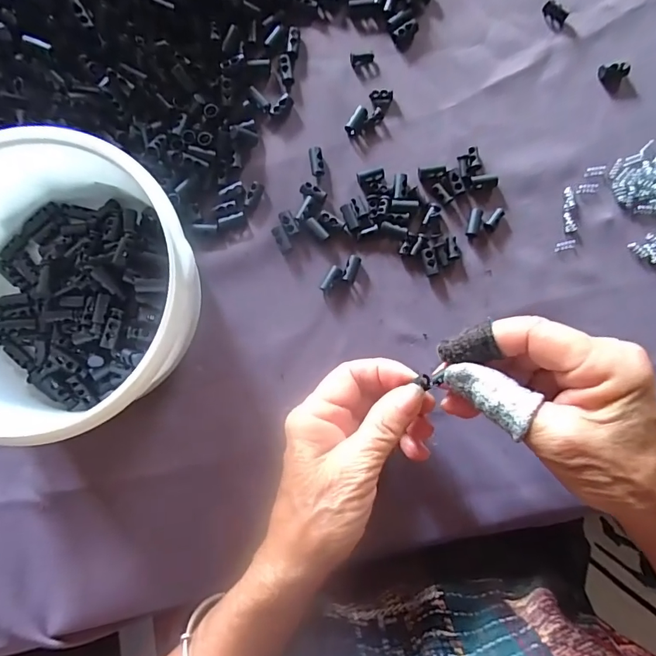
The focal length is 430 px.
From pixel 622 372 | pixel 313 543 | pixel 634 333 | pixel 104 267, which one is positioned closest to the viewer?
pixel 622 372

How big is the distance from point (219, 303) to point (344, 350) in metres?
0.090

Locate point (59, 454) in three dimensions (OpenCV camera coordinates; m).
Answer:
(-0.177, 0.083, 0.285)

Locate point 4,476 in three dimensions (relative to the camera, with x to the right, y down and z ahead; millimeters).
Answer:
(-212, 97, 283)

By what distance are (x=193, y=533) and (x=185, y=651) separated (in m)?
0.065

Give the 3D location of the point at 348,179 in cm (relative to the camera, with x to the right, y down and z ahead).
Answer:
(1.5, -10.4, 30.3)

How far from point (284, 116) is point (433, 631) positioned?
1.130 feet

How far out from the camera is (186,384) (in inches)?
11.34

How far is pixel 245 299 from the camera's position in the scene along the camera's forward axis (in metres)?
0.293

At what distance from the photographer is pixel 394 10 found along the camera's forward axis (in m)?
0.304

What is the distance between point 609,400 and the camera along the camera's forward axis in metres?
0.186

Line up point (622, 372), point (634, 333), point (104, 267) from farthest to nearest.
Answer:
point (634, 333) > point (104, 267) > point (622, 372)

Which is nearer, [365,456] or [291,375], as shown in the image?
[365,456]

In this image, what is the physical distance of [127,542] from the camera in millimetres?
284

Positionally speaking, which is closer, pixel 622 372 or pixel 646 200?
pixel 622 372

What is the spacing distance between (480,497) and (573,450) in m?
0.107

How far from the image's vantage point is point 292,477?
22.3cm

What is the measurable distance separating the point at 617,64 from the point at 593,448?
0.905ft

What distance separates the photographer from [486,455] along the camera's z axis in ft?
0.930

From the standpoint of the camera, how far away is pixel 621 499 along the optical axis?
0.189m

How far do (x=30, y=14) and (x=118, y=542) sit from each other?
1.073 ft

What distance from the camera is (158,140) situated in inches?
11.22

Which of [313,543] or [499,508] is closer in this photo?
[313,543]
